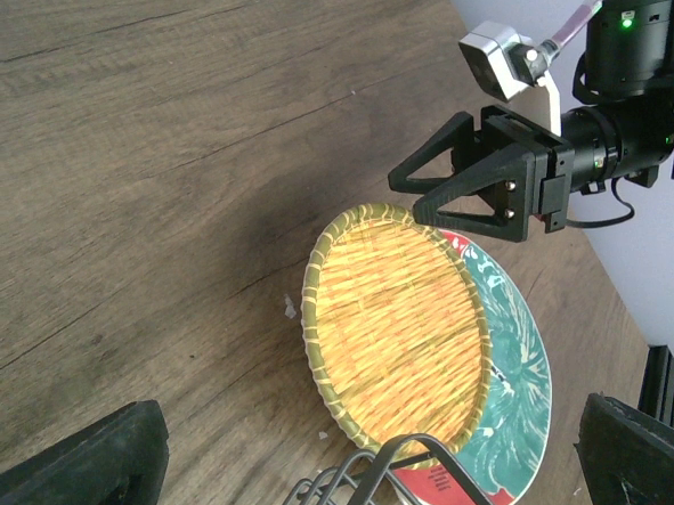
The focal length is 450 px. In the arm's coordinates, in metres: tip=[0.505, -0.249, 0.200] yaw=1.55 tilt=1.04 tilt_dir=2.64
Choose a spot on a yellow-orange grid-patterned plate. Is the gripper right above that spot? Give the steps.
Yellow-orange grid-patterned plate: at (394, 322)
Spot straight below the gripper: (147, 452)
Gap right in the image ~ 0.134 m
Gap up in the image ~ 0.086 m
Image right, in the arm's axes = (cos(yaw), sin(yaw)) = (cos(1.55), sin(1.55)) = (0.021, 1.000)
Image up, in the arm's axes = (-sin(yaw), cos(yaw)) = (-1.000, 0.021)
Move = gap right * image right + gap up * image up = 0.134 * (0.021, 1.000) + 0.086 * (-1.000, 0.021) = (-0.083, 0.136) m
Goal = tip + move = (0.505, -0.249) + (-0.083, 0.136) = (0.422, -0.113) m
Distance to move = sqrt((-0.083)**2 + 0.136**2) = 0.159 m
Lined up (within 0.02 m)? 0.159 >= 0.02, so no
